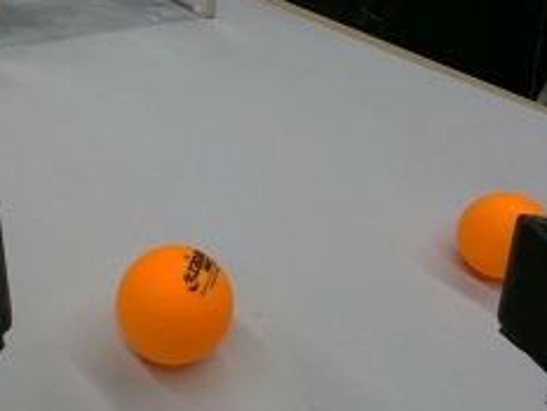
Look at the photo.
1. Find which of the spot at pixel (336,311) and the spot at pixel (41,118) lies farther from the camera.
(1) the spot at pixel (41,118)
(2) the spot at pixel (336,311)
(1)
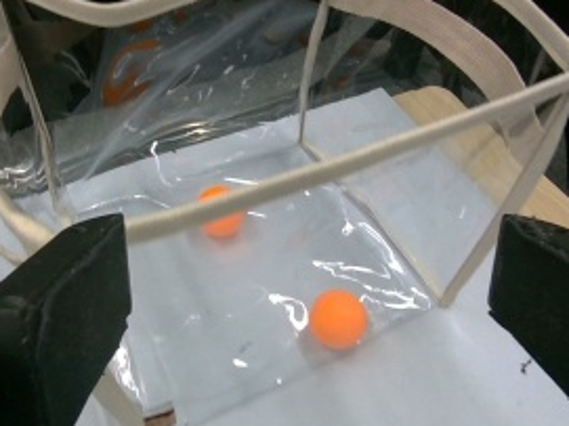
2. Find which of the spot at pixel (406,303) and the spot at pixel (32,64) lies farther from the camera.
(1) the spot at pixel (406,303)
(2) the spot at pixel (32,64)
(1)
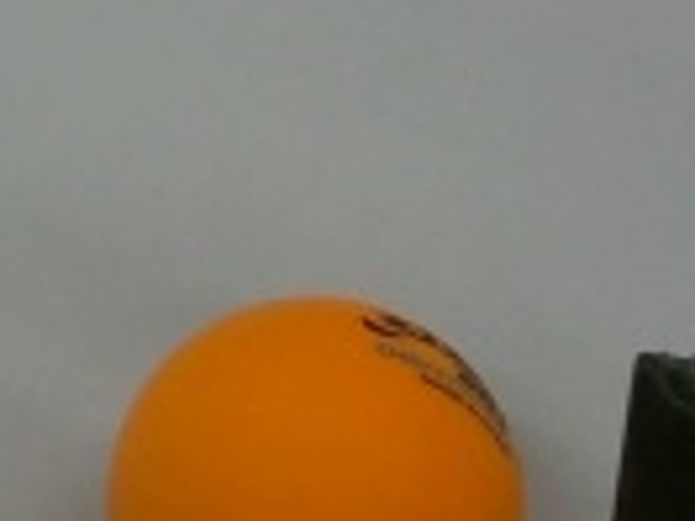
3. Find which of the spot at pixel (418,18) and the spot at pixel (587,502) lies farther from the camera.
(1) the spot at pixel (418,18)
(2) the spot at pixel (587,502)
(1)
